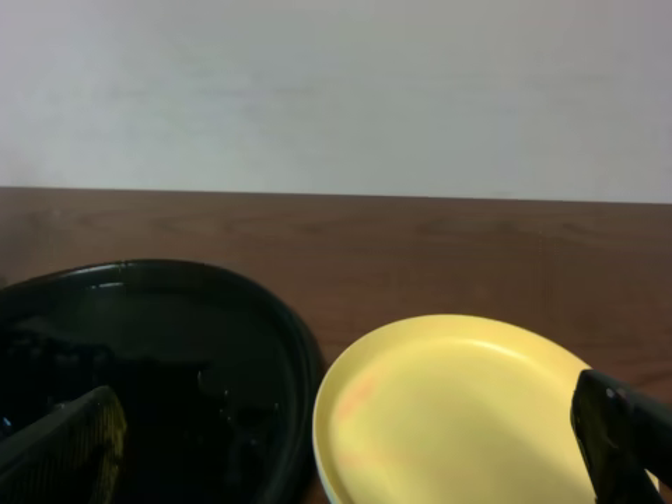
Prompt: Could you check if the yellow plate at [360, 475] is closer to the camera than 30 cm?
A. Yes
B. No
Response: A.

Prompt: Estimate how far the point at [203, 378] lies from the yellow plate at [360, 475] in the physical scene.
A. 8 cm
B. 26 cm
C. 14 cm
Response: C.

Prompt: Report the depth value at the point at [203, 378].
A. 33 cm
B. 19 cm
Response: A.

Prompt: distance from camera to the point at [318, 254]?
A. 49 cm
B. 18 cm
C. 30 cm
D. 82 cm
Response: A.

